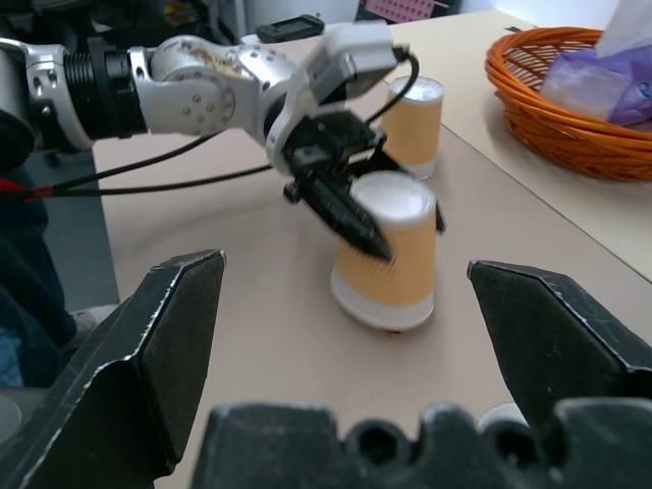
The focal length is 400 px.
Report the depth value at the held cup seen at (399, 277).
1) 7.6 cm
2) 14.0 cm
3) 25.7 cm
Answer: 3) 25.7 cm
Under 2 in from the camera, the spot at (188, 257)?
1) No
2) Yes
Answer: 1) No
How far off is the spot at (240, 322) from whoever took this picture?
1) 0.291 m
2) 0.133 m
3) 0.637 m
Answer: 1) 0.291 m
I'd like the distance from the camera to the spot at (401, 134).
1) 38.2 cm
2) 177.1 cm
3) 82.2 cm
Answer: 1) 38.2 cm
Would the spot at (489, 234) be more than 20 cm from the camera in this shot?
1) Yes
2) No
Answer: 1) Yes
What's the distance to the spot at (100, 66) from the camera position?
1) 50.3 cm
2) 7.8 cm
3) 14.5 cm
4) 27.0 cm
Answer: 4) 27.0 cm
